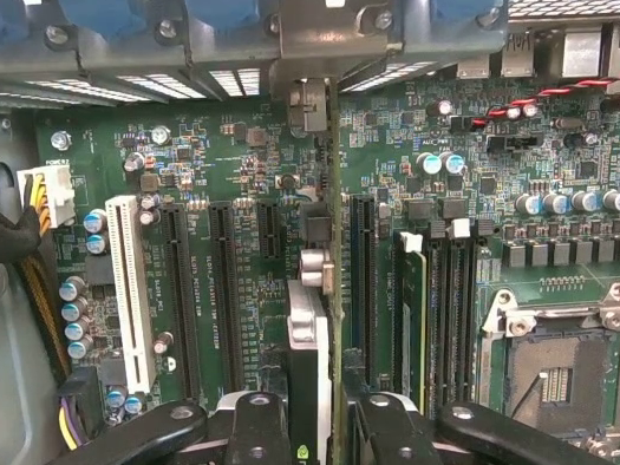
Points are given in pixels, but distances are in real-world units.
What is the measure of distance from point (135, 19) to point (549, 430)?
0.850 feet

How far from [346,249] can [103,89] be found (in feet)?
0.401

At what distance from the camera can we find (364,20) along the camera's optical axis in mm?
87

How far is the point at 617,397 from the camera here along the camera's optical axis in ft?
0.792

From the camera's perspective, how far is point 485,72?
0.185 metres

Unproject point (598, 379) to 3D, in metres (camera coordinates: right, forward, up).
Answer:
(0.142, 0.238, -0.073)

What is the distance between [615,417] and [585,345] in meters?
0.046

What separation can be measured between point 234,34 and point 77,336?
0.168 metres

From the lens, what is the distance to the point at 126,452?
0.279ft

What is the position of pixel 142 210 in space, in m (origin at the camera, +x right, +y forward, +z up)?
(-0.071, 0.192, 0.009)

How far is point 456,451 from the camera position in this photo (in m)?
0.096

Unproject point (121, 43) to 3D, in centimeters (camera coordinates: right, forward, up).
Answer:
(-3.5, 8.4, 3.5)

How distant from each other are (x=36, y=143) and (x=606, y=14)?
0.754 ft

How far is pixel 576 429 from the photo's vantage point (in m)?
0.242

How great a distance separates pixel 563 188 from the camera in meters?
0.215

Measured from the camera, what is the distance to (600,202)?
0.215m

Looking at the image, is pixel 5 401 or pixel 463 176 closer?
pixel 5 401

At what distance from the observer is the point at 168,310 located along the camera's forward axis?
0.209 metres

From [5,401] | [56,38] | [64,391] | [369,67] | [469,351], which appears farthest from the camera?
[469,351]

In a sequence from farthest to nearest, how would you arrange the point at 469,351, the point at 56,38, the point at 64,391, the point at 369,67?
the point at 469,351 > the point at 64,391 > the point at 369,67 > the point at 56,38

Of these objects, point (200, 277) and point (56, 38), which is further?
point (200, 277)

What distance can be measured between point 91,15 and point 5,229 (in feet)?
0.306
